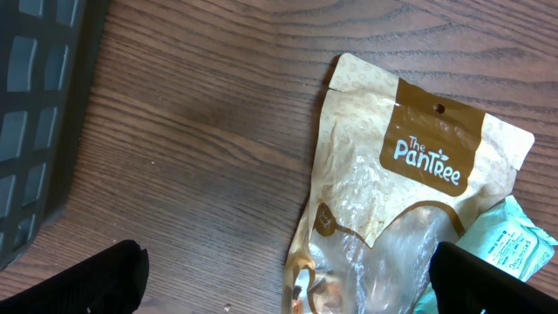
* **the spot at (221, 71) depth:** 0.204 m
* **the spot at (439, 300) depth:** 0.090 m
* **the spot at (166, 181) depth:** 0.224 m
